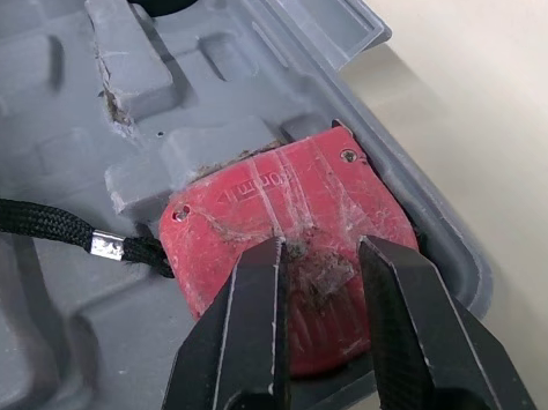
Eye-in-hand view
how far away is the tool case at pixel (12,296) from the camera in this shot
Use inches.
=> 4.1
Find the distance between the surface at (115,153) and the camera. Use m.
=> 0.133
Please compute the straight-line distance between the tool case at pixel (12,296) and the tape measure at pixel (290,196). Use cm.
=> 6.8
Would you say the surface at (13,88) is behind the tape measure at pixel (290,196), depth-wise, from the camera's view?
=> yes
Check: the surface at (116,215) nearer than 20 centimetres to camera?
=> yes
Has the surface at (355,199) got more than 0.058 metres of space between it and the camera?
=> yes
